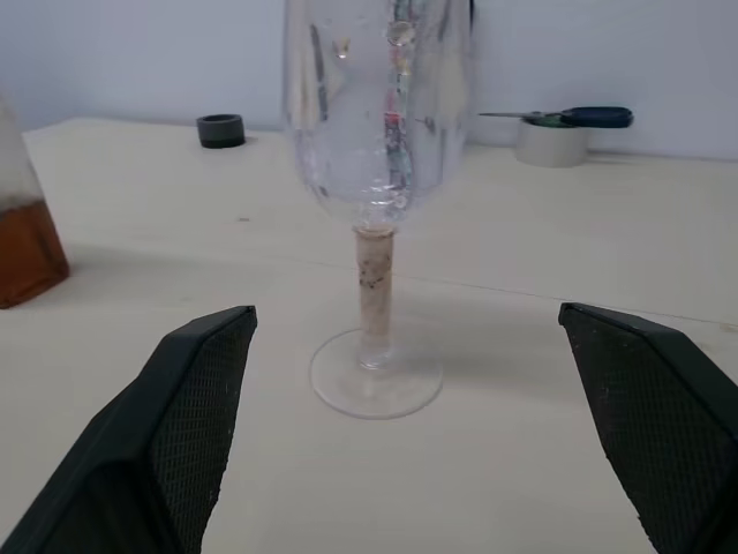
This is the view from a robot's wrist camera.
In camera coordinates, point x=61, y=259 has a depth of 0.307 metres.
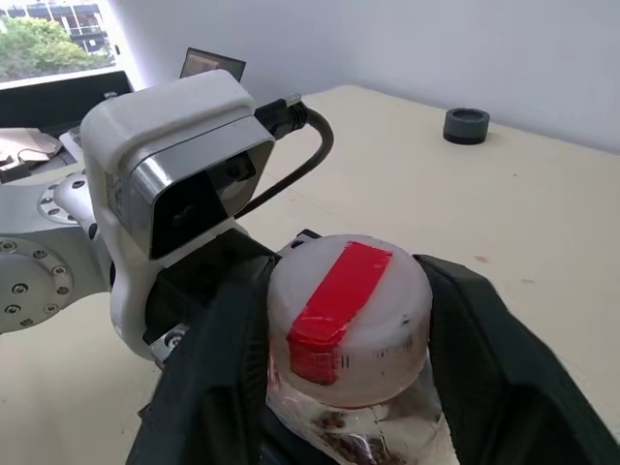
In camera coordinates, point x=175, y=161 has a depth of 0.095 metres.
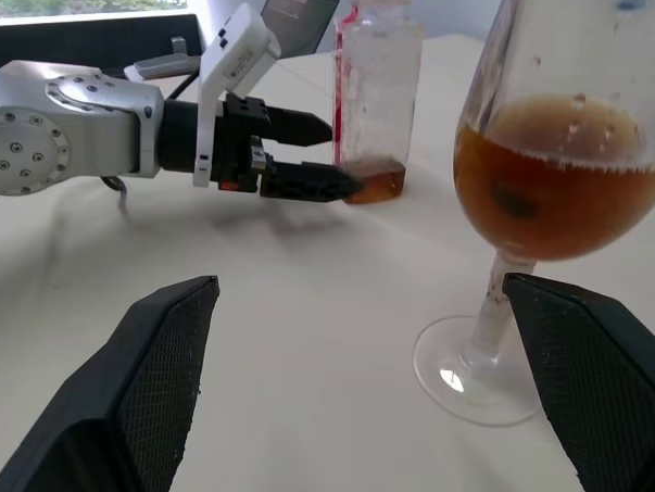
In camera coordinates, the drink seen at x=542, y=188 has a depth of 0.134 metres.
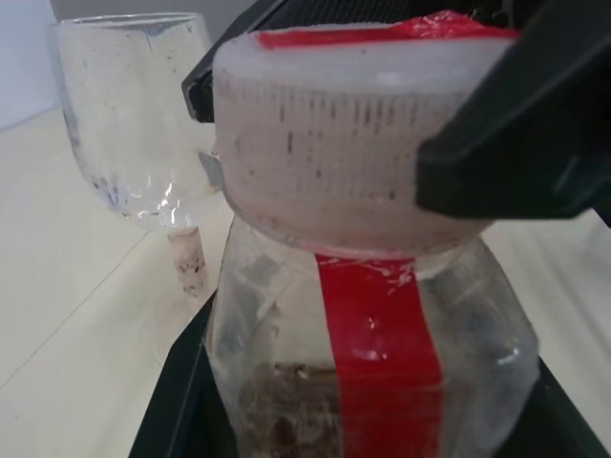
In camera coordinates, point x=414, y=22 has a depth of 0.057 metres.
